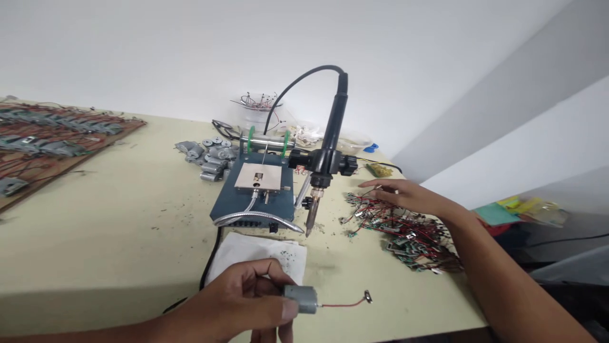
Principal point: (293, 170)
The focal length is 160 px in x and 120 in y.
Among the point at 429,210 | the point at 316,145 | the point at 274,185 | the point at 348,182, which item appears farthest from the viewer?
the point at 316,145

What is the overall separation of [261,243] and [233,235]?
4.8 cm

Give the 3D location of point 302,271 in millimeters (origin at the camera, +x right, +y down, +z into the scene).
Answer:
(13, 189, 219)

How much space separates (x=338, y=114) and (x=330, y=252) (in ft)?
0.889

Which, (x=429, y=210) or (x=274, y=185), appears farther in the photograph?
(x=429, y=210)

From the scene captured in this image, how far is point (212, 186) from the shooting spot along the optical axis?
315 millimetres

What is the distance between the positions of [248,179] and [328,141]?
0.455 feet

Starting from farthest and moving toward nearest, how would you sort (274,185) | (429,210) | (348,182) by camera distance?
(348,182) → (429,210) → (274,185)

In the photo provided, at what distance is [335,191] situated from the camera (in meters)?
0.369

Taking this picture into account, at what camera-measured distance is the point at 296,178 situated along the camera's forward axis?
37.8 centimetres

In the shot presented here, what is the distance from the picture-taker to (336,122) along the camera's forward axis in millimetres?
151

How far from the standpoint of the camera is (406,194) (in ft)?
0.938

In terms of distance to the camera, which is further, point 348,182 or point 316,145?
point 316,145

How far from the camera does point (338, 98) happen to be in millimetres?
149

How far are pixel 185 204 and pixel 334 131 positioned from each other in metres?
0.294

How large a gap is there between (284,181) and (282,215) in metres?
0.068

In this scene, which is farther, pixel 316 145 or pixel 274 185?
pixel 316 145

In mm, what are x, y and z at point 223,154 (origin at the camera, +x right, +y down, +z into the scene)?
(-146, -43, 325)

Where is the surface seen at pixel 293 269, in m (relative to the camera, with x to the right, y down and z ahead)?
(-0.001, 0.186, 0.218)

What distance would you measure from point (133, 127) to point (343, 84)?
0.548 metres

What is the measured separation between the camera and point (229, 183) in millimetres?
247

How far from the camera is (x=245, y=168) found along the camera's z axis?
9.77 inches

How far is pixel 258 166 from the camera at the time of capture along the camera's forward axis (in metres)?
0.255
